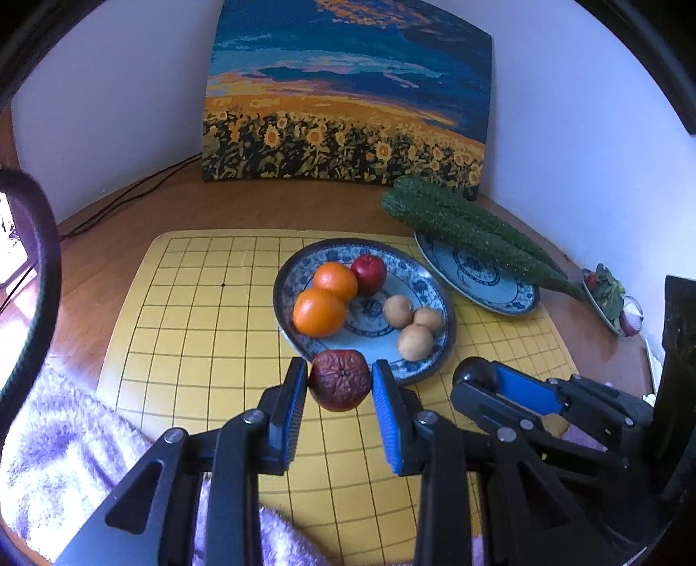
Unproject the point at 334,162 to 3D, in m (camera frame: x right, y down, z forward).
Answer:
(-0.003, -0.202, 0.365)

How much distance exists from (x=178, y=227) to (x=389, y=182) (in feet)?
1.047

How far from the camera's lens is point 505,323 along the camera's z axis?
23.8 centimetres

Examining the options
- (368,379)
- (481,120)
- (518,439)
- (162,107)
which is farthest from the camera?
(481,120)

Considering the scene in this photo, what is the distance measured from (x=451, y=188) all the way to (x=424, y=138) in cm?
10.9

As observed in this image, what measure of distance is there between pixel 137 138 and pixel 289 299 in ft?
1.234

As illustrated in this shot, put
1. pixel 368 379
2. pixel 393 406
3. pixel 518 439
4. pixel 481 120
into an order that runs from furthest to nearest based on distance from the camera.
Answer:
pixel 481 120 > pixel 368 379 > pixel 393 406 > pixel 518 439

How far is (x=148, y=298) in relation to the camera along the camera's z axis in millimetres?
184

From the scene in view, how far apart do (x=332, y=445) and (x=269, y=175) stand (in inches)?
13.81

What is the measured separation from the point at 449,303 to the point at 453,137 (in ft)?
1.135

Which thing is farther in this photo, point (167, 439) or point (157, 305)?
point (157, 305)

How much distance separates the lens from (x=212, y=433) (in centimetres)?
7.2

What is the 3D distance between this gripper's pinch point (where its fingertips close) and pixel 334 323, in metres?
0.047

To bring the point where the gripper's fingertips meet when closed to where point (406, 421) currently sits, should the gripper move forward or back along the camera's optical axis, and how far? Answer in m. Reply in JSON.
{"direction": "back", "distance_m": 0.054}

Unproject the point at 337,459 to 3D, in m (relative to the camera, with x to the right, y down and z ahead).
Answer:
(0.001, 0.096, 0.137)

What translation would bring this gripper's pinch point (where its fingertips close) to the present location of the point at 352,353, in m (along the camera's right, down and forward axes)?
(0.007, -0.009, -0.012)

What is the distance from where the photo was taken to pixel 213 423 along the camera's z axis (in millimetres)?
137

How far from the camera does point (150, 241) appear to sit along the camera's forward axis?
23.3cm

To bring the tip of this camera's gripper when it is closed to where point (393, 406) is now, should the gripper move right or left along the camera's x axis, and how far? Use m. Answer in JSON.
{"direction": "right", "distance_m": 0.020}

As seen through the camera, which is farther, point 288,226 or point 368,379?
point 288,226

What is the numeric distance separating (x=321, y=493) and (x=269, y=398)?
8.1cm

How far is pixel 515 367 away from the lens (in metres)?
0.203

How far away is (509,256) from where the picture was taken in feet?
0.807

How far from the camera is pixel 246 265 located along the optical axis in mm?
228

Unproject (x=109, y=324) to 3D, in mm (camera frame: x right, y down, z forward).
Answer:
(-190, 23, 162)

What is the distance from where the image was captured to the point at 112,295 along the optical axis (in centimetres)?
18.0

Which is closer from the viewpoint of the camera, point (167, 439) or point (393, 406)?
point (167, 439)
